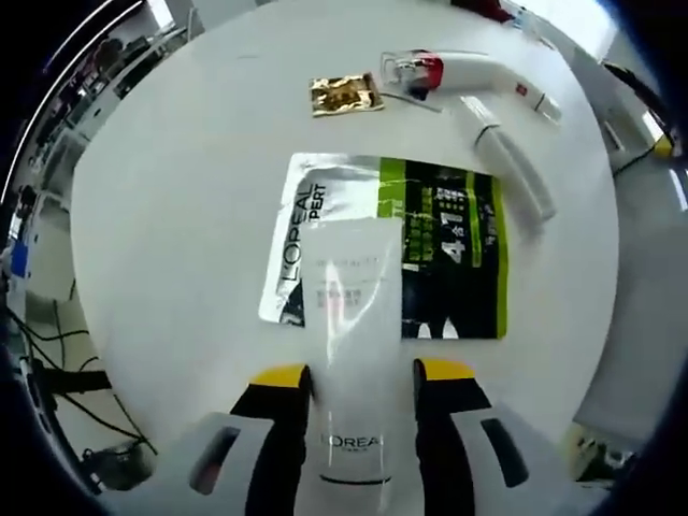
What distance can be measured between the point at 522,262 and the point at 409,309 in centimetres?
9.8

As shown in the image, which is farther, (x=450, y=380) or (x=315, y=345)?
(x=315, y=345)

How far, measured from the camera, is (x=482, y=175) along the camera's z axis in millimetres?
146

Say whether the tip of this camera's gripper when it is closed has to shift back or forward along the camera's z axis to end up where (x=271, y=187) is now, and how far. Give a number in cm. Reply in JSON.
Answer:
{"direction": "forward", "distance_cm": 3.0}

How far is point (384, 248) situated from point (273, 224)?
7.5cm

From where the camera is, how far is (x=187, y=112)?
7.71 inches

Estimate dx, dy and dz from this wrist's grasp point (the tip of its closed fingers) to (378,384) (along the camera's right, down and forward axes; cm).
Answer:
(2.0, 2.3, -0.7)

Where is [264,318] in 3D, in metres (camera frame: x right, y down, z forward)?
(-0.051, 0.037, 0.128)

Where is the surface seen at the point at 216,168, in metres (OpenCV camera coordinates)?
(-0.115, -0.078, 0.163)

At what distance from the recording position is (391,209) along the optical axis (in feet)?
0.464

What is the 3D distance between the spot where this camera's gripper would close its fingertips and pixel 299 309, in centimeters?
3.4

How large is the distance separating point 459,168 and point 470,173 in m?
0.010

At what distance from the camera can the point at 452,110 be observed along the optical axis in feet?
0.561

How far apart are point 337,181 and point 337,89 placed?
4.59 inches

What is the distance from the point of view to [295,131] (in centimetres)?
16.8

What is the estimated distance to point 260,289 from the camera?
0.135 metres

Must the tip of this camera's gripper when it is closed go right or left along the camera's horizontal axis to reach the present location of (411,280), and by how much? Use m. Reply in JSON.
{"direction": "right", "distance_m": 0.039}

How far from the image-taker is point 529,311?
0.124 metres

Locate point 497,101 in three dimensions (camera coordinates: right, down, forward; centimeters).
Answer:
(17.5, -18.5, 17.8)

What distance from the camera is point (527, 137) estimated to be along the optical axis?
0.164m

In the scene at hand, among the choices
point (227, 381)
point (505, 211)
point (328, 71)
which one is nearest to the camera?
point (227, 381)

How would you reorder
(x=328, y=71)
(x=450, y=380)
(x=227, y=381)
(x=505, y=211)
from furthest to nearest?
(x=328, y=71) > (x=505, y=211) > (x=227, y=381) > (x=450, y=380)

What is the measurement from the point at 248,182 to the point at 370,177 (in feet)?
0.302

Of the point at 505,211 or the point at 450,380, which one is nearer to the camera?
the point at 450,380

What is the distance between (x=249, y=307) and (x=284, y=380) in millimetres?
61

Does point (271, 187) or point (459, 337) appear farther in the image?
point (271, 187)

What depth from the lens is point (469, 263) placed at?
0.132m
